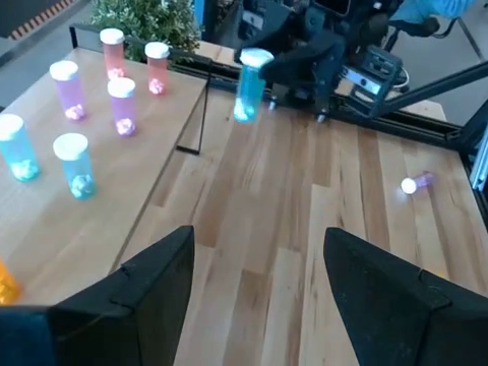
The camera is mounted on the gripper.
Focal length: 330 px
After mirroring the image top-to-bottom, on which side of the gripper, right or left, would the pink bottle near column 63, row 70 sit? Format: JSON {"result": "left"}
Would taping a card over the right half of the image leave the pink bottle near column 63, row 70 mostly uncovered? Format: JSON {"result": "yes"}
